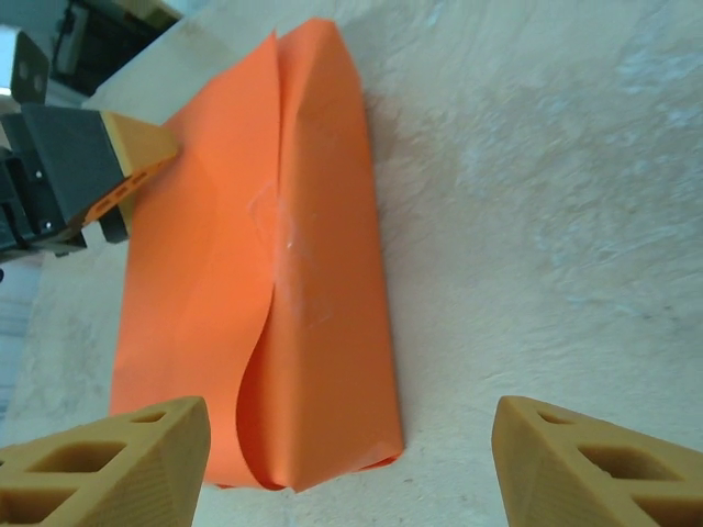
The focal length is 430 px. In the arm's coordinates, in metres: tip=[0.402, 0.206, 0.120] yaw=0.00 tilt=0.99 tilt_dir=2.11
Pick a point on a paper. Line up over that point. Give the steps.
Paper: at (255, 307)
Spot straight below the gripper: (517, 414)
Gap right in the picture ≈ -0.073 m
Gap up in the picture ≈ 0.040 m
Picture right, in the arm's axes = (cos(yaw), sin(yaw)) = (cos(0.00), sin(0.00)) = (1.000, 0.000)
Picture up, in the arm's axes = (-sin(yaw), cos(yaw)) = (0.000, 1.000)
Move = gap right · picture right + gap up · picture up = -0.073 · (1.000, 0.000) + 0.040 · (0.000, 1.000) = (-0.073, 0.040) m
New position = tip + move = (0.402, 0.206) + (-0.073, 0.040) = (0.329, 0.246) m
Length of the move = √((-0.073)² + 0.040²) = 0.083 m
Lined up already (within 0.02 m)? 0.083 ≥ 0.02, so no
